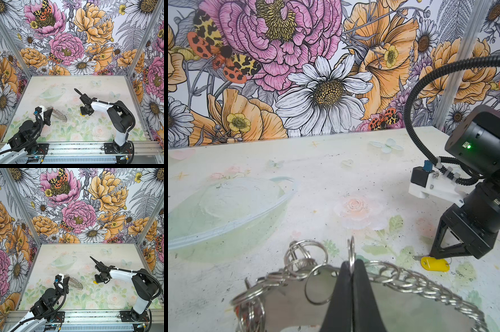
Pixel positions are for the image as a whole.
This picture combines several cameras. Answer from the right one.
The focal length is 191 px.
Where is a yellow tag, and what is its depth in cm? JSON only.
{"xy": [435, 263], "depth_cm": 32.6}
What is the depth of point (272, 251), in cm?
31.1
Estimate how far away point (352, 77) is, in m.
0.653
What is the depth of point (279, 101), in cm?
58.9
